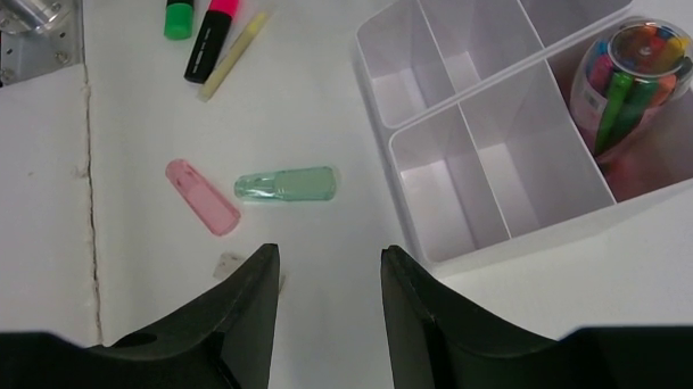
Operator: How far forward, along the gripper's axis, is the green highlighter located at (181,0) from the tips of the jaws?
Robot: about 0.359 meters
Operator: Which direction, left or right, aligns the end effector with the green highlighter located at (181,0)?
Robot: left
